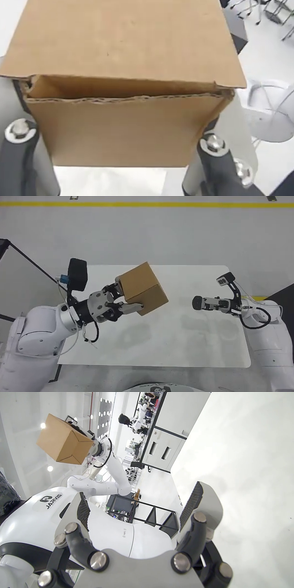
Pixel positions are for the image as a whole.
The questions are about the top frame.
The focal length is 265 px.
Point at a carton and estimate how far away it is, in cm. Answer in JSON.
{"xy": [122, 48], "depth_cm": 9.6}
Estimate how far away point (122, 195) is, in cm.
61.5
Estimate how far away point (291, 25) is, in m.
5.861
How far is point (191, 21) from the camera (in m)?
0.105
